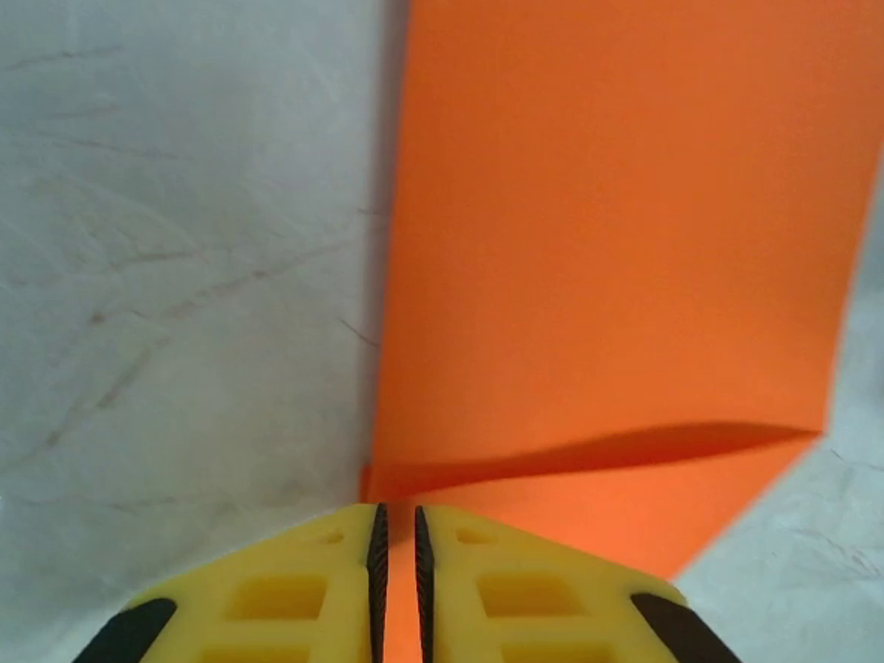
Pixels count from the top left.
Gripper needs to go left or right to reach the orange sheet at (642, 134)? right
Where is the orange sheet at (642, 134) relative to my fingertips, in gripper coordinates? right 4.4 cm / up 5.5 cm / forward 4.1 cm
